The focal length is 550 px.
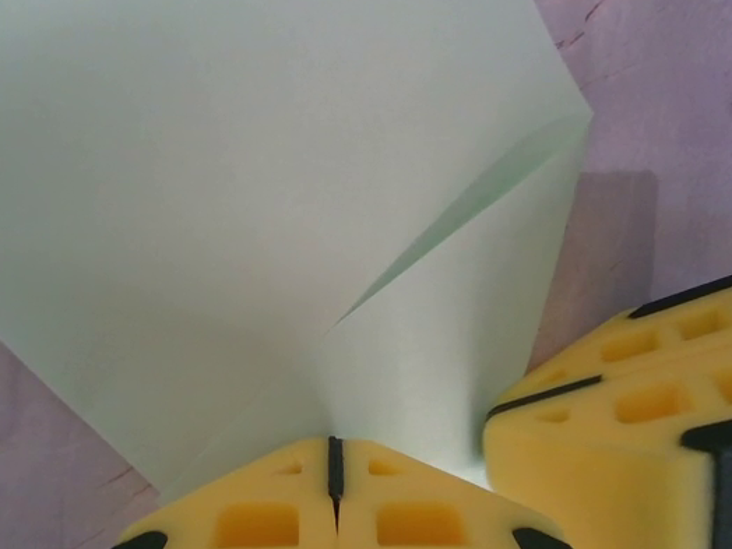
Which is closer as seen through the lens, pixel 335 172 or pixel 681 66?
pixel 335 172

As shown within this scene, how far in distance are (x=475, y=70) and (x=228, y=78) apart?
42mm

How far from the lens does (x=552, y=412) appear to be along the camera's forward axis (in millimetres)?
94

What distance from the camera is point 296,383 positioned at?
8.9cm

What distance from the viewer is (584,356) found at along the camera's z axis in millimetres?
106

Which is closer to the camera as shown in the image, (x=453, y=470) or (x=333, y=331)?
(x=333, y=331)

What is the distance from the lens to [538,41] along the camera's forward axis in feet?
0.319

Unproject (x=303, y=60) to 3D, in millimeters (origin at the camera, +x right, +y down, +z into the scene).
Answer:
(-9, -31, 78)

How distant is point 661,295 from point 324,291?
8.6 centimetres

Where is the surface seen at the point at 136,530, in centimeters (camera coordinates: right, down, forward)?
(-2.7, 3.0, 6.3)

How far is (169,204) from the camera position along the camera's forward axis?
0.240 ft

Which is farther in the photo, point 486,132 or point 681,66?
point 681,66

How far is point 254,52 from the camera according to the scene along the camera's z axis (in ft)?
0.244

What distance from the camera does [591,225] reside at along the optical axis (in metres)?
0.114

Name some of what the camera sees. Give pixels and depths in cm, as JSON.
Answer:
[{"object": "paper", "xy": [215, 164], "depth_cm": 7.5}]

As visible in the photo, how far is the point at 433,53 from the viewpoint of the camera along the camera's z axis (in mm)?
88

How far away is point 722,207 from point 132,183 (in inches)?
5.23

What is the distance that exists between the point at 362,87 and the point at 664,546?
0.075 metres
